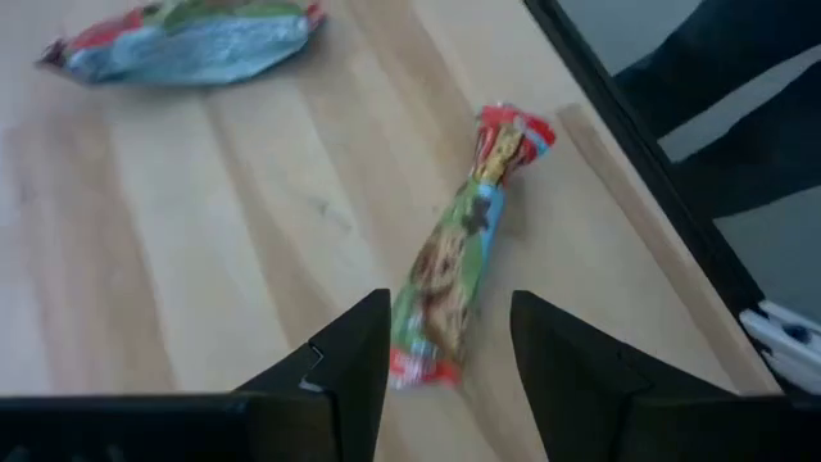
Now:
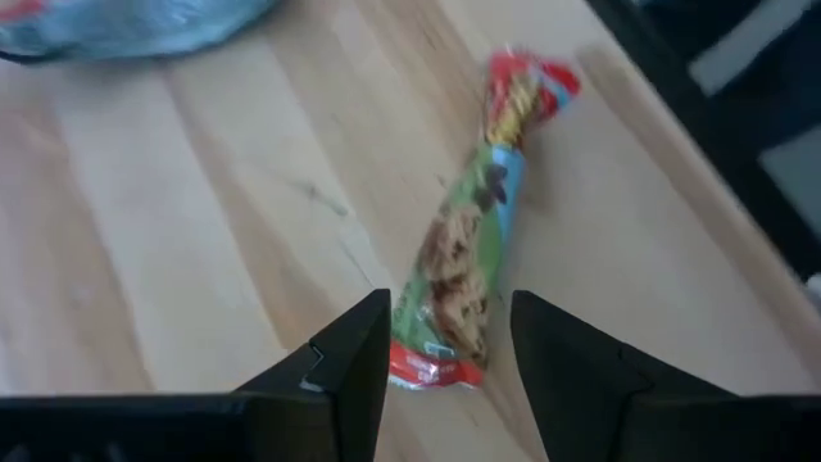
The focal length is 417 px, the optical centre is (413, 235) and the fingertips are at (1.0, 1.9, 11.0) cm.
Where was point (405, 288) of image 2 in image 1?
[398, 296]
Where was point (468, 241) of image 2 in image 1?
[454, 260]
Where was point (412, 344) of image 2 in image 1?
[401, 346]
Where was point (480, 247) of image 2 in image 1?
[464, 265]
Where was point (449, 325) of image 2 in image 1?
[434, 330]
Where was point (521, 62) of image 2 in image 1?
[509, 115]
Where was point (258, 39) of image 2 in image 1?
[286, 75]
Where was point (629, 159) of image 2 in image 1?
[596, 203]
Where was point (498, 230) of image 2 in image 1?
[480, 252]
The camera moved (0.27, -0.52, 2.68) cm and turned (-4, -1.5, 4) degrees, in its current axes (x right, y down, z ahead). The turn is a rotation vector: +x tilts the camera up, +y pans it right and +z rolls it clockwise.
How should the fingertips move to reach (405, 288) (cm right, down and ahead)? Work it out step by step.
Match in image 1: (398, 296)
Lens distortion: small
Corrected for the turn = (398, 296) rotated by (4, 1.5, -4) degrees = (412, 267)
Shift in y = 267 - 288 = -21 px
Pixels from centre = 267 - 235 = 32 px
Depth = (focal length * move down - pixels from centre * move ahead) / shift = (417 * (-0.52) - 32 * 2.68) / (-21) = (-216.84 - 85.76) / (-21) = -302.6 / (-21) = 14.4 cm
Right of the camera = (x - centre x) * depth / focal length = (405 - 413) * 14.4 / 417 = -0.3 cm
Down from the camera = (y - centre y) * depth / focal length = (288 - 235) * 14.4 / 417 = 1.8 cm
Offset = (right, down, depth) - fingertips = (-0.3, 1.8, 14.4) - (1.0, 1.9, 11.0) = (-1.3, -0.1, 3.4) cm
If I closed now, would that point be between the fingertips? no
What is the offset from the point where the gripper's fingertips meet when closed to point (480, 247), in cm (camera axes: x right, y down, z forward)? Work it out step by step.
Match in image 1: (464, 265)
Lens distortion: small
Corrected for the turn = (464, 265) rotated by (4, 1.5, -4) degrees = (476, 232)
Shift in y = 232 - 247 = -15 px
Pixels from centre = 232 - 235 = -3 px
Depth = (focal length * move down - pixels from centre * move ahead) / shift = (417 * (-0.52) - (-3) * 2.68) / (-15) = (-216.84 - (-8.04)) / (-15) = -208.8 / (-15) = 13.9 cm
Right of the camera = (x - centre x) * depth / focal length = (480 - 413) * 13.9 / 417 = 2.2 cm
Down from the camera = (y - centre y) * depth / focal length = (247 - 235) * 13.9 / 417 = 0.4 cm
Offset = (right, down, depth) - fingertips = (2.2, 0.4, 13.9) - (1.0, 1.9, 11.0) = (1.2, -1.5, 2.9) cm
If I closed now, would that point be between the fingertips? no
